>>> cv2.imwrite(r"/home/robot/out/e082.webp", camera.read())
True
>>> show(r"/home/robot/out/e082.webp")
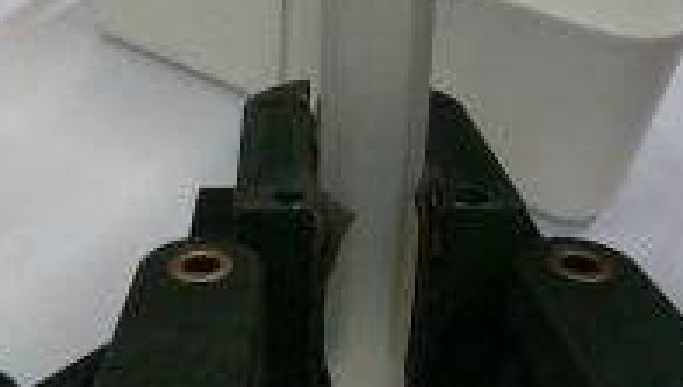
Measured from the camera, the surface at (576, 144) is 266 millimetres away.
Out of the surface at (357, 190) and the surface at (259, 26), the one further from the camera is the surface at (259, 26).
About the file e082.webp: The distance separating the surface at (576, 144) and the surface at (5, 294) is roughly 212 millimetres.
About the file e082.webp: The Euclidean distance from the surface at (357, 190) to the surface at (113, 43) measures 331 millimetres.
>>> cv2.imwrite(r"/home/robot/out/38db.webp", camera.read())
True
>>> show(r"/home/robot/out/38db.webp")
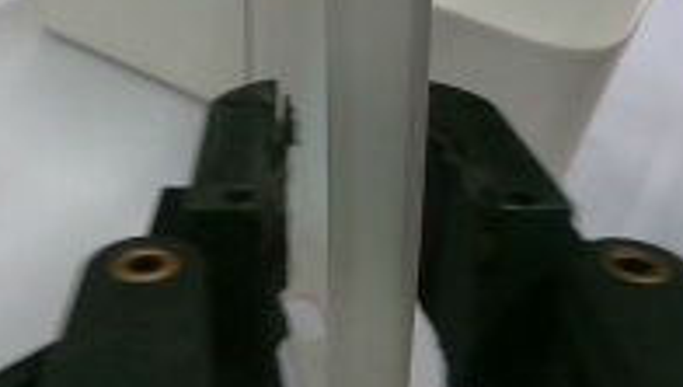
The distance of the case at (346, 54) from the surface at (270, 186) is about 22 millimetres.
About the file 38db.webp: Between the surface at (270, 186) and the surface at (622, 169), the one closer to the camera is the surface at (270, 186).
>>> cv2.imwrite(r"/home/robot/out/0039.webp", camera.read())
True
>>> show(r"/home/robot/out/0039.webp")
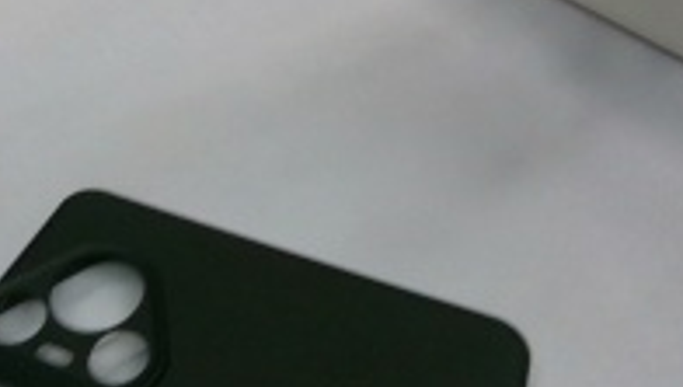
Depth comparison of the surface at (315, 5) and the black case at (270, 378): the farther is the surface at (315, 5).
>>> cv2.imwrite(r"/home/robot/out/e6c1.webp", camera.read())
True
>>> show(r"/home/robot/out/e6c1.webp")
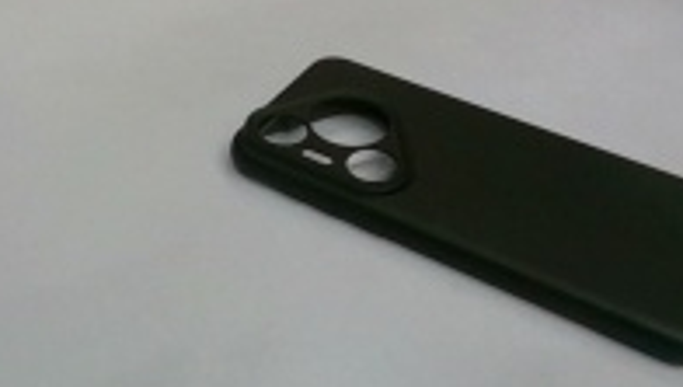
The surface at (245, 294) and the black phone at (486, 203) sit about 84 millimetres from each other.
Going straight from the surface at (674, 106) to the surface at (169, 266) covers 220 millimetres.
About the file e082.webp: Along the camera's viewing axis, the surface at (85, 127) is 335 millimetres out.
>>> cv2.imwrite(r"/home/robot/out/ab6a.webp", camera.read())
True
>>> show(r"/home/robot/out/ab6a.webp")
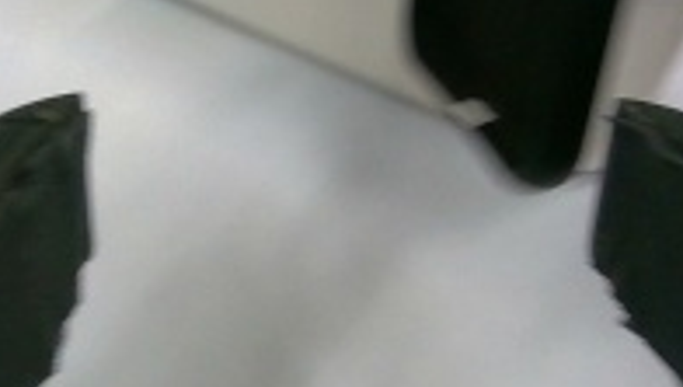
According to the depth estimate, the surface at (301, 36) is 345 millimetres from the camera.
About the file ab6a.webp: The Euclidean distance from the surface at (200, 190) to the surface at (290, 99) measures 62 millimetres.
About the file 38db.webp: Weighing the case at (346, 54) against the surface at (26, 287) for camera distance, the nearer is the case at (346, 54).
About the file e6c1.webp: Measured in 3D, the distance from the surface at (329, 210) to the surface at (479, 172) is 53 millimetres.
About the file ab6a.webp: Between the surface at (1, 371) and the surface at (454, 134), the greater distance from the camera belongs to the surface at (454, 134).
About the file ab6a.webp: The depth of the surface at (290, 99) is 328 millimetres.
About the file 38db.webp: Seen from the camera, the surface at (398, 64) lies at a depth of 66 millimetres.
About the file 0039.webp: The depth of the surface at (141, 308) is 234 millimetres.
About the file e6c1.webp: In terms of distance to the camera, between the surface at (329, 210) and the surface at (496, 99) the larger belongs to the surface at (496, 99).
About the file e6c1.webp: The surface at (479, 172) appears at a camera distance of 266 millimetres.
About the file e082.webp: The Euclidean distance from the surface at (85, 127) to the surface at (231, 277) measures 286 millimetres.
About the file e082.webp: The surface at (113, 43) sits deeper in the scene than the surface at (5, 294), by 103 millimetres.
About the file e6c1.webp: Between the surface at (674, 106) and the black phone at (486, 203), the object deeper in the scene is the surface at (674, 106).
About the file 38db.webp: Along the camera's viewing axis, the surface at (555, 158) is 268 millimetres out.
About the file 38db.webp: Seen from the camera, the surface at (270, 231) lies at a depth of 79 millimetres.
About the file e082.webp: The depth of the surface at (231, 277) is 72 millimetres.
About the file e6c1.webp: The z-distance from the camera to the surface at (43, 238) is 239 millimetres.
